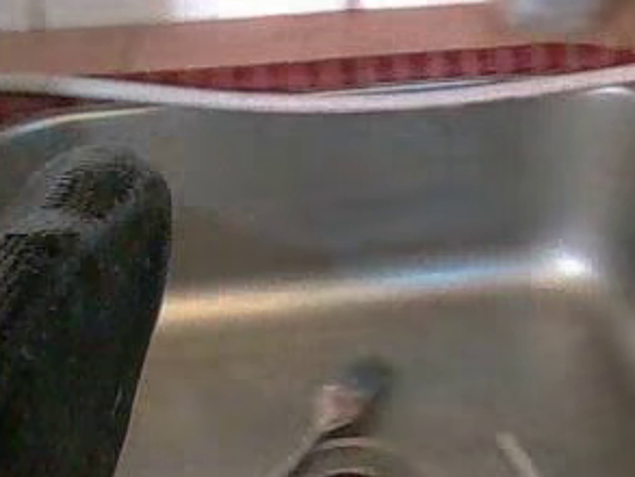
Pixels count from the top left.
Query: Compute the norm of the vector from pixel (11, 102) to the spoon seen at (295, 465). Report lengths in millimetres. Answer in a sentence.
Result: Between pixel (11, 102) and the spoon seen at (295, 465), the distance is 242mm.
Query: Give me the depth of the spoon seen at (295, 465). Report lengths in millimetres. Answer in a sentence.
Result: The z-distance from the camera to the spoon seen at (295, 465) is 472mm.
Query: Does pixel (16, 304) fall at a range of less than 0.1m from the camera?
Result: yes
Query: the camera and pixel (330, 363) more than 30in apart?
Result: no
